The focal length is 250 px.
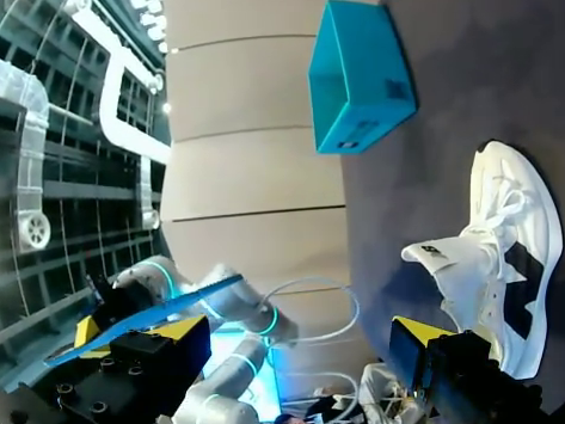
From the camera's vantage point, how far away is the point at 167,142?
6.071 m

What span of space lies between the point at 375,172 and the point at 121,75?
20.099ft

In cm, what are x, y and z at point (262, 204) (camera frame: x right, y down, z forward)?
(-14.1, -5.0, 174.3)

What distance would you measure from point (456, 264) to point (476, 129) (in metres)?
0.229

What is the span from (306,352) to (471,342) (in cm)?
221.6

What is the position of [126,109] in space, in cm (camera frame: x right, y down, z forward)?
(-389.0, -258.4, 497.8)

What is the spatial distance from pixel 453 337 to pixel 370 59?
1.623 ft

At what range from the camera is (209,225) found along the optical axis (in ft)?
5.670

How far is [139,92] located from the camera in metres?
5.309

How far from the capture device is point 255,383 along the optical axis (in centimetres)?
182.5

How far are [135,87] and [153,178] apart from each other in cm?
258.0

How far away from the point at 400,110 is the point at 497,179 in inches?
11.50

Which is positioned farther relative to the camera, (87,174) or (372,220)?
(87,174)

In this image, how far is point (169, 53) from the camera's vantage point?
5.349 ft

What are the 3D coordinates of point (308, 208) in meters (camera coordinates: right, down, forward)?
(0.182, -0.025, 1.738)

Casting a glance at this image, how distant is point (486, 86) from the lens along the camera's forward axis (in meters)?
0.218

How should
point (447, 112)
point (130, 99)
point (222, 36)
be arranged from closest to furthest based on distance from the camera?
point (447, 112) < point (222, 36) < point (130, 99)

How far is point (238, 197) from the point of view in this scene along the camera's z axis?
1753 millimetres

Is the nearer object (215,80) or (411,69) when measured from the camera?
(411,69)

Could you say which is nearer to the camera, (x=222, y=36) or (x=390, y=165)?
(x=390, y=165)

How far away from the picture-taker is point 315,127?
2.392 ft

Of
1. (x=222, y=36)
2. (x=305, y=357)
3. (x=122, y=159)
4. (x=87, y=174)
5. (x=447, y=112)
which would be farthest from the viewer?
(x=122, y=159)

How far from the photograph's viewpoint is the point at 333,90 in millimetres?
754
